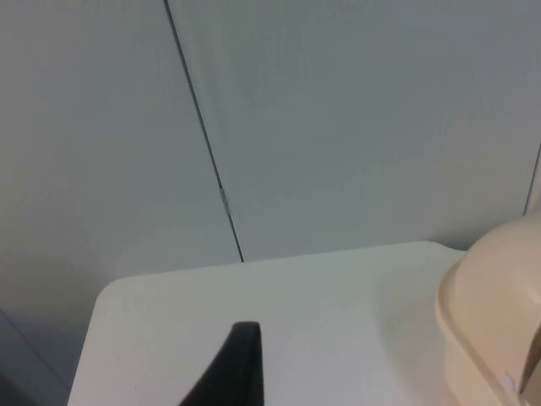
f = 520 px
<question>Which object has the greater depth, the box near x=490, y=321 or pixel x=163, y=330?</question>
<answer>pixel x=163, y=330</answer>
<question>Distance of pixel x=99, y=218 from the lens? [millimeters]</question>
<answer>678 mm</answer>
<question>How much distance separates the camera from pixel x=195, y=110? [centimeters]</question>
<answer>56.7 cm</answer>
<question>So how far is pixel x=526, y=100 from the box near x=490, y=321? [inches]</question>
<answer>10.9 in</answer>
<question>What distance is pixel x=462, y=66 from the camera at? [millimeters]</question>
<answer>548 mm</answer>
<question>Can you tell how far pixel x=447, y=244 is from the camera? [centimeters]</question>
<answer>74.9 cm</answer>
